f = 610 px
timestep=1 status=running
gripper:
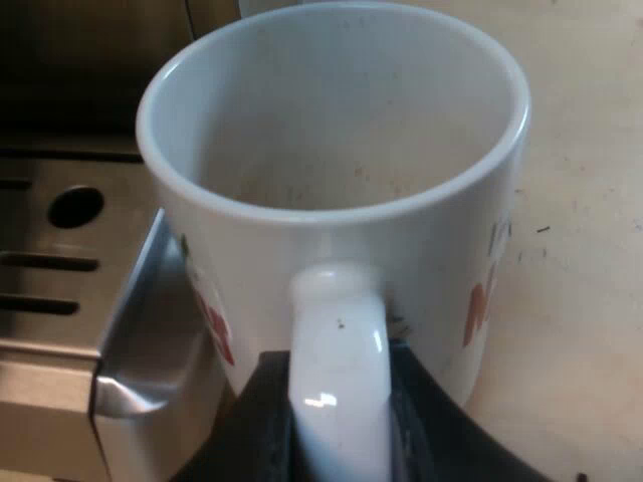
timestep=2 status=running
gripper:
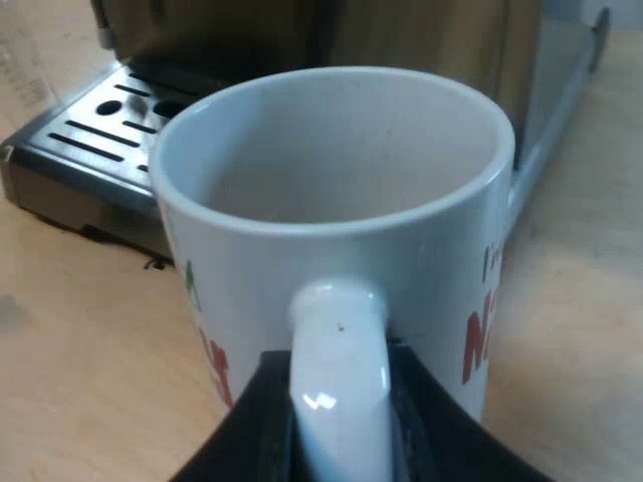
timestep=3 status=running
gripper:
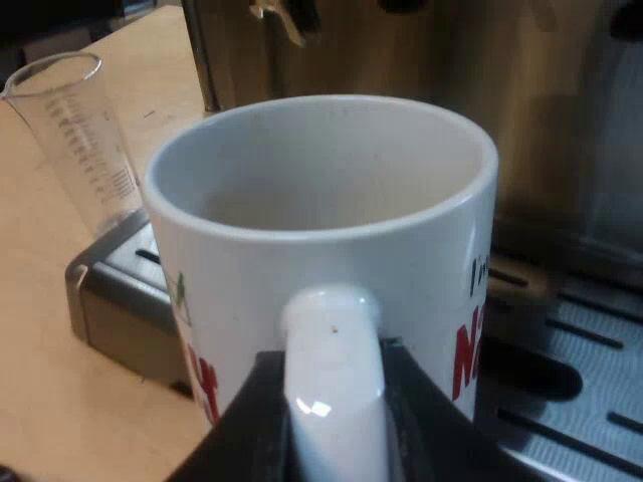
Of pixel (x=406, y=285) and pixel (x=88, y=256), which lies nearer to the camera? Pixel (x=406, y=285).
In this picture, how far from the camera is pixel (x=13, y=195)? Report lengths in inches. 18.3 in.
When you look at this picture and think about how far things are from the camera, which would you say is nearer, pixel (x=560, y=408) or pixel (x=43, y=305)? Pixel (x=560, y=408).
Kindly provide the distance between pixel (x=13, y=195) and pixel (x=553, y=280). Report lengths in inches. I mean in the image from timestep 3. 15.5 in.
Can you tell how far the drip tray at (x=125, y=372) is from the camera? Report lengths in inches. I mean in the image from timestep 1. 6.8 in.
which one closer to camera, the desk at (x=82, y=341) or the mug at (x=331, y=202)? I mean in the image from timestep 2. The mug.
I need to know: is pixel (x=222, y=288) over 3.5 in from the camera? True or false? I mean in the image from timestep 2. True.
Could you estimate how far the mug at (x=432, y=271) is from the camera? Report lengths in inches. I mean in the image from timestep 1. 4.9 in.
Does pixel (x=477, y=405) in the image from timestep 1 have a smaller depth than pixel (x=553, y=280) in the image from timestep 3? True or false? True.
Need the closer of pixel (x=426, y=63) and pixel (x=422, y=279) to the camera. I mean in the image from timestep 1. Pixel (x=422, y=279).
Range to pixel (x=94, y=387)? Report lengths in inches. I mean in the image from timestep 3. 12.5 in.
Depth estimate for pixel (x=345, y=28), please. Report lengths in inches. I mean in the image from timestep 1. 6.5 in.
